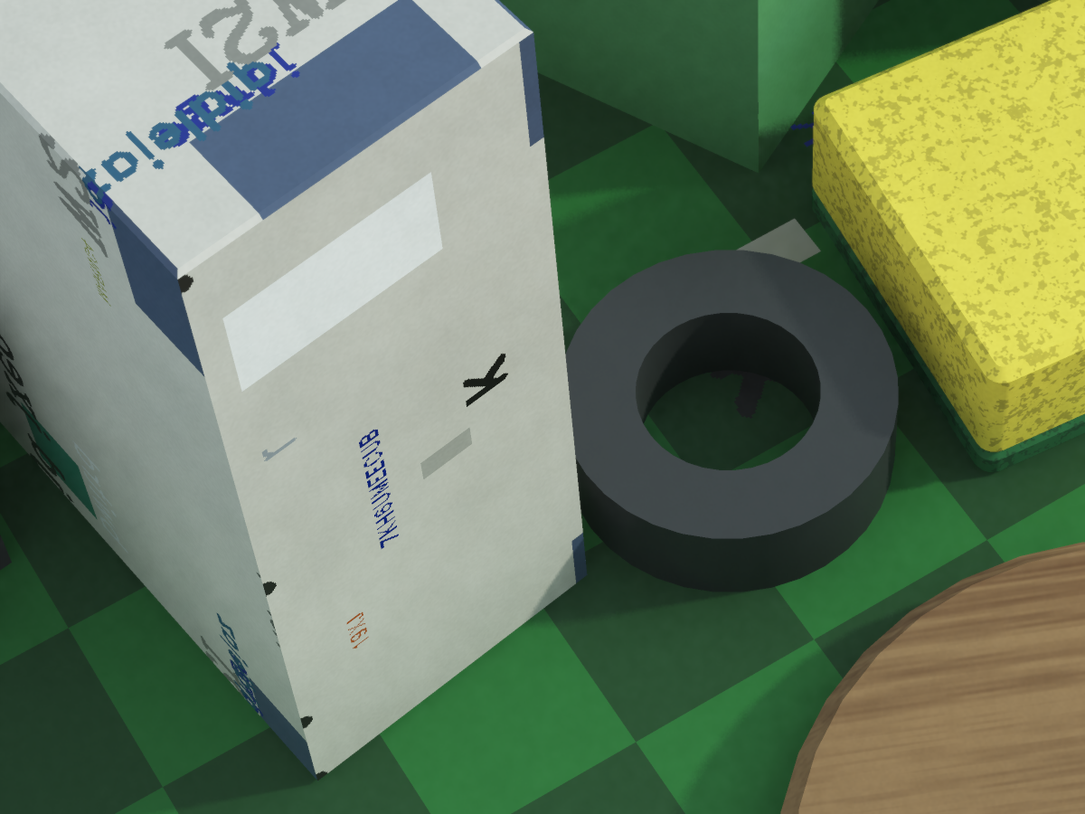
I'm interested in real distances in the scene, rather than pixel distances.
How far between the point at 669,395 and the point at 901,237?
5.3 cm

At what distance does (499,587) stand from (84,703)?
76 millimetres

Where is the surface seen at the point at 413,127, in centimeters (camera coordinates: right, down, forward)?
(-1.7, -3.7, 42.7)

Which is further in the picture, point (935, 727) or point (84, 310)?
point (935, 727)

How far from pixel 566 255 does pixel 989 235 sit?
0.084 metres

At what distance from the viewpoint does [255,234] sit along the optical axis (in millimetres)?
419

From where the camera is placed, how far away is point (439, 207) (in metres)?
0.445

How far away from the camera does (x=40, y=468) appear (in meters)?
0.579

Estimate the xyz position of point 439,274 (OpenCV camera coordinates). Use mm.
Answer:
(-15, -19, 457)

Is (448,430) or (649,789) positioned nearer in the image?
(448,430)

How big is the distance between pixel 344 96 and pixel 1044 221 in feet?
0.562

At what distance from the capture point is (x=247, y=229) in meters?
0.417

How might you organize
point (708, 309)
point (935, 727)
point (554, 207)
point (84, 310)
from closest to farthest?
point (84, 310)
point (935, 727)
point (708, 309)
point (554, 207)

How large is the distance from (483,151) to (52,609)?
0.160 meters

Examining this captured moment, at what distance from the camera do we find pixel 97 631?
561 mm

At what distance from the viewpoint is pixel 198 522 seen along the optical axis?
0.494m

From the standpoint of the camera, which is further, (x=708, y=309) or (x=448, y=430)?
(x=708, y=309)

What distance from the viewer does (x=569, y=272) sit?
595 mm

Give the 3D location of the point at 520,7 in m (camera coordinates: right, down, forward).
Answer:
(-0.004, -0.075, 0.604)

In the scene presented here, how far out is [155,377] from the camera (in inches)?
18.05

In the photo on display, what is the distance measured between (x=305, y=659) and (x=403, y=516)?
0.030 m

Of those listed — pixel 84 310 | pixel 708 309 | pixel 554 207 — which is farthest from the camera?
pixel 554 207

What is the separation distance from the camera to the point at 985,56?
0.574 meters
